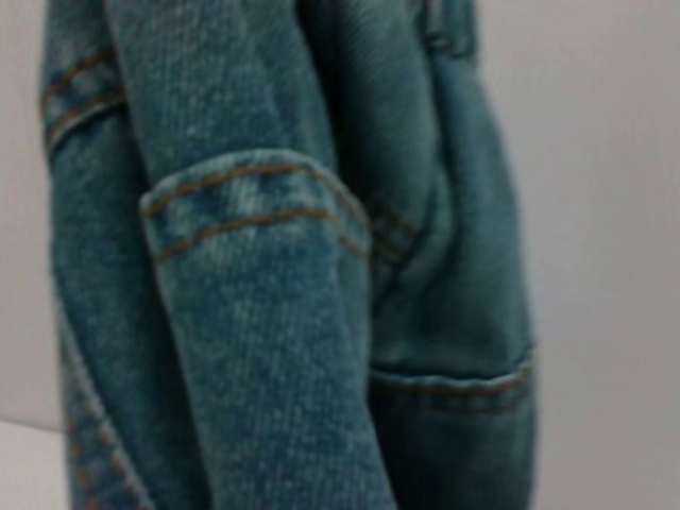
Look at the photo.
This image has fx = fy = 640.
Is the surface at (5,330) further away from the camera than the surface at (638,247)?
A) Yes
B) No
A)
which one is more distant the surface at (593,94) or the surface at (19,210)
A) the surface at (19,210)
B) the surface at (593,94)
A)
What's the distance to the surface at (551,111) from the camera position?
A) 353 mm
B) 567 mm
A)
Tell me the distance from the viewpoint to the surface at (639,393).
A) 109 mm
B) 201 mm
C) 371 mm
D) 682 mm
C)
Can you measure the surface at (5,330) to the surface at (638,247)?
A) 1053 mm
B) 503 mm
C) 115 mm
D) 240 mm
B)
The surface at (647,106) is how far from the camera?
A) 338 mm
B) 216 mm
C) 530 mm
A)
